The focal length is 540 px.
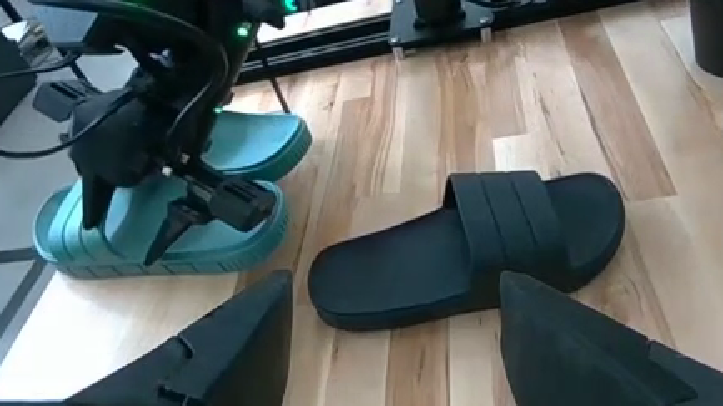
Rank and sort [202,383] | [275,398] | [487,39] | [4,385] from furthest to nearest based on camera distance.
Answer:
[487,39] > [4,385] > [275,398] > [202,383]

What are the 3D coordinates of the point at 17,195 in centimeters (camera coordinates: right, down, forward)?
(-168.1, -3.7, 259.9)

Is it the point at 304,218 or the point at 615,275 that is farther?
the point at 304,218

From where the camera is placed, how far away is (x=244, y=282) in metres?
0.45

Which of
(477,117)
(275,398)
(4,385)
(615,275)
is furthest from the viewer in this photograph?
(477,117)

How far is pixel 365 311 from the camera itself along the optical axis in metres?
0.39

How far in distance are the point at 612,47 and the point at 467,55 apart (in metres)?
0.16

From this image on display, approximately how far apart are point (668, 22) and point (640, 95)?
0.436 feet

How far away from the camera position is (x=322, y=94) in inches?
26.67

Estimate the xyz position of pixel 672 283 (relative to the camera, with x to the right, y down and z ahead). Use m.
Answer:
(0.212, 0.055, 0.367)

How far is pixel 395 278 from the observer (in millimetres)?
404

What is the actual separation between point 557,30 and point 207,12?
44.9 cm

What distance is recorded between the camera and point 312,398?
38.5 centimetres

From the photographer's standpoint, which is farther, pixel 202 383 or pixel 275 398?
pixel 275 398

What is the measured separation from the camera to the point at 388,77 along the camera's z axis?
0.66 meters

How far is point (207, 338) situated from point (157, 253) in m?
0.39

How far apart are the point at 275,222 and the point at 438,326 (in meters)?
0.16

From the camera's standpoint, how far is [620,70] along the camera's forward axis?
1.777 feet

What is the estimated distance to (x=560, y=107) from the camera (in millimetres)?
529

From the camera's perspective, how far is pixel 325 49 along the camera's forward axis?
724 mm

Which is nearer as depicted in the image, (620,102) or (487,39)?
(620,102)

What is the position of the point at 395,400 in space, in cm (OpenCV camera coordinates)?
(2.3, 13.4, 36.6)

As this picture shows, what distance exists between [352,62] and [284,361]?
65.0cm
